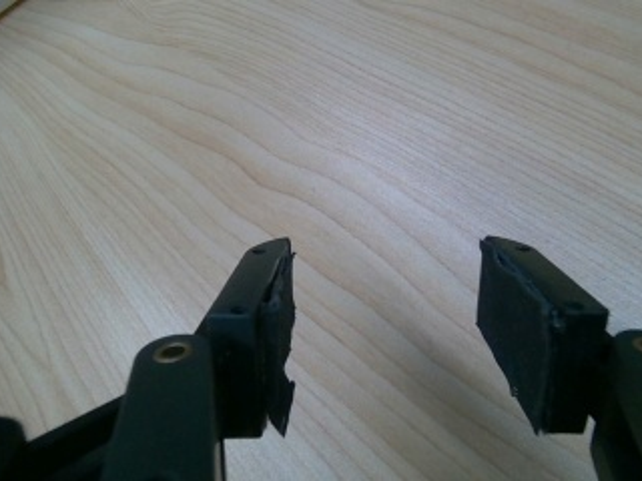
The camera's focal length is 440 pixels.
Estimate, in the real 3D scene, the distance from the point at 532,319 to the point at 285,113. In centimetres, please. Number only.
15.3
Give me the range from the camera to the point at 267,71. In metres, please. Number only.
0.214
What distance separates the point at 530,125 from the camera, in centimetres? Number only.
16.1
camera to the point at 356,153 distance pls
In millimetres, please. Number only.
178
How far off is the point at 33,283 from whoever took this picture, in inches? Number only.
7.7
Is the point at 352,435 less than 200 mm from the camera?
Yep
